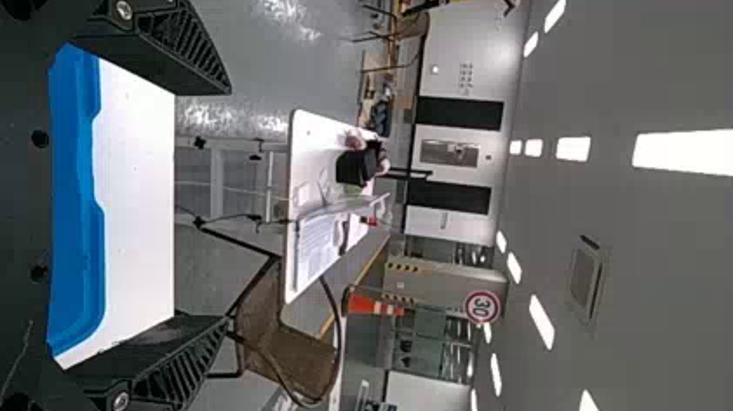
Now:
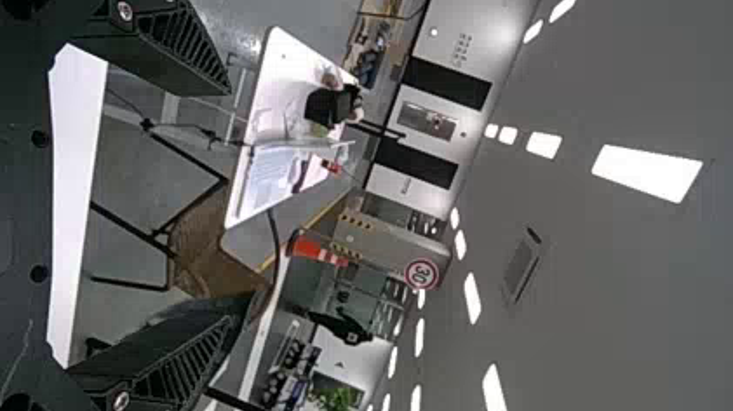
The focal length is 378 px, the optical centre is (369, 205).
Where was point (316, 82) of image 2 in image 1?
[340, 147]
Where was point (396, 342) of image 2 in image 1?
[472, 384]
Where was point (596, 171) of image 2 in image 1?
[637, 163]
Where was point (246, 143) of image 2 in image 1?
[291, 220]
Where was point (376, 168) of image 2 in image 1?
[411, 209]
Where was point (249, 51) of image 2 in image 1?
[272, 131]
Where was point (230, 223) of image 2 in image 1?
[290, 298]
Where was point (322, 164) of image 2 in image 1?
[361, 220]
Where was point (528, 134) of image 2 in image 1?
[554, 143]
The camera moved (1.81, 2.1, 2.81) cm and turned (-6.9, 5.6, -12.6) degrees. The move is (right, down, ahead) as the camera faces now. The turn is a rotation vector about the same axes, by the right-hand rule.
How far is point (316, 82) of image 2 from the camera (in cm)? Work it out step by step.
In image 1: (340, 147)
Lens distortion: small
Without the rotation = (340, 147) rotated by (6.9, -5.6, 12.6) degrees = (320, 89)
Disparity in y = 89 - 82 = 7 px, too small to triangulate
Estimated depth ~ 148.2 cm
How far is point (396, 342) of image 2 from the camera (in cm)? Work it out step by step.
In image 1: (472, 384)
Lens distortion: small
Without the rotation = (472, 384) rotated by (6.9, -5.6, 12.6) degrees = (396, 342)
Disparity in x = 396 - 396 = 0 px, too small to triangulate
Estimated depth ~ 1064.2 cm
